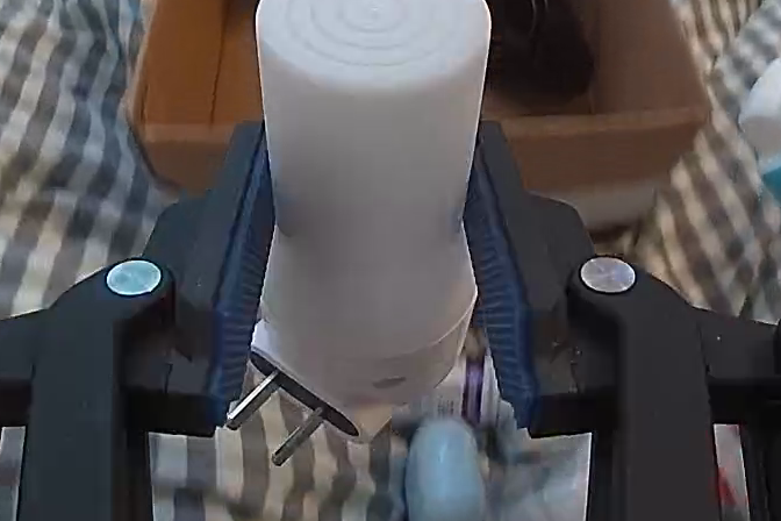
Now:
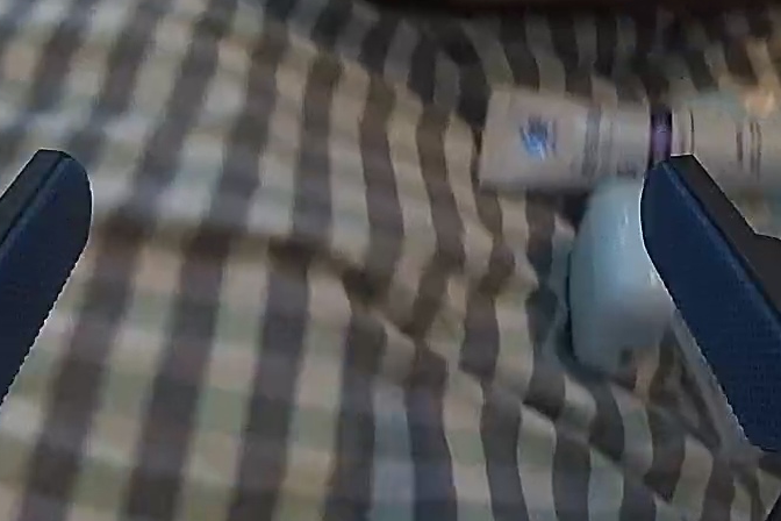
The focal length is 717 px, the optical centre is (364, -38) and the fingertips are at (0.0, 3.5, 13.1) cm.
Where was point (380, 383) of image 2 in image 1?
out of view
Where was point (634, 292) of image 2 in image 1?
[454, 499]
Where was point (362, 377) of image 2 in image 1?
out of view
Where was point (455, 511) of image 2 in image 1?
out of view
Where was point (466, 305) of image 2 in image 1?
[318, 516]
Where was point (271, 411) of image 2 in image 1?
out of view
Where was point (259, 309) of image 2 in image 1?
out of view
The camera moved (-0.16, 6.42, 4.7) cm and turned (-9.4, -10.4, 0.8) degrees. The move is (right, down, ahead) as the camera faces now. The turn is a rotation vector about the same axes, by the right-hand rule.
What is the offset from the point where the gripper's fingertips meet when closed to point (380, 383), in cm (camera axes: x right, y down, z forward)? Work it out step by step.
In image 1: out of view, so can't triangulate
Depth ~ 13.6 cm
Right of the camera ~ 0.3 cm
Down from the camera ~ 9.1 cm
From the fingertips = (right, down, depth) - fingertips = (0.3, 9.1, 13.6) - (0.0, 3.5, 13.1) = (0.3, 5.6, 0.5) cm
Is that point where the fingertips would close? no
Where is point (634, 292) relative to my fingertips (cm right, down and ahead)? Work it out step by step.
In image 1: (454, 499)
Lens distortion: too large to triangulate
Depth ~ 15.7 cm
Right of the camera ~ 6.8 cm
Down from the camera ~ 8.3 cm
From the fingertips = (right, down, depth) - fingertips = (6.8, 8.3, 15.7) - (0.0, 3.5, 13.1) = (6.8, 4.8, 2.6) cm
Is that point where the fingertips would close? no
